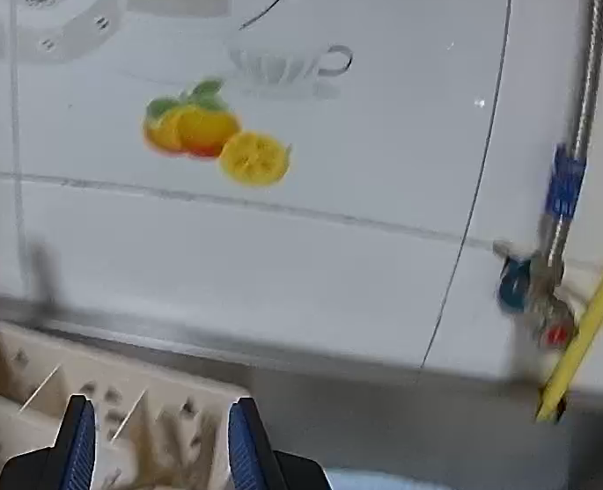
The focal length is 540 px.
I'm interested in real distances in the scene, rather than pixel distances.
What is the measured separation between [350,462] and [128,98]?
0.336m

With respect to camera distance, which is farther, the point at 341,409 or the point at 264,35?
the point at 341,409

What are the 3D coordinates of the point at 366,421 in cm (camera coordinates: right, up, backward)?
(5.6, -13.8, -41.5)

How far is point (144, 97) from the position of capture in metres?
0.341

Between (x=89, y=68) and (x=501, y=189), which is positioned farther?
(x=501, y=189)

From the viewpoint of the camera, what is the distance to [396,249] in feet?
1.259

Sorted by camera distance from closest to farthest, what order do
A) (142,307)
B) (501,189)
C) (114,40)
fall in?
(114,40)
(501,189)
(142,307)

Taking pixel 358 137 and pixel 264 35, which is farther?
pixel 358 137

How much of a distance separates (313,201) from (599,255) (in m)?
0.230

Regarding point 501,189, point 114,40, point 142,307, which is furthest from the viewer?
point 142,307

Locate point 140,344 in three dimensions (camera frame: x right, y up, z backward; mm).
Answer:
(-121, -76, -393)

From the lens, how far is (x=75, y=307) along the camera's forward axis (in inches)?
16.14

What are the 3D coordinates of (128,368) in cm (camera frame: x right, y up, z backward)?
(-10.6, -7.7, -31.8)

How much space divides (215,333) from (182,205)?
10.7 centimetres

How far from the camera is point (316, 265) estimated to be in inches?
15.39

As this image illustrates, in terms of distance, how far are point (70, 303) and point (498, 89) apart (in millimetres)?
362

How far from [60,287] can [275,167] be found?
0.656ft

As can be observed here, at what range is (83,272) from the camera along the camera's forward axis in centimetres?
39.7

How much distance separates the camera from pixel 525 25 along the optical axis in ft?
1.040

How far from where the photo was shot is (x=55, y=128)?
35.0 centimetres

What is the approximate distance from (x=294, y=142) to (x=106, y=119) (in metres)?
0.129

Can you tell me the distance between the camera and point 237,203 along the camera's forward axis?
0.373 metres

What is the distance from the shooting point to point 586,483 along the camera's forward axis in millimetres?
446
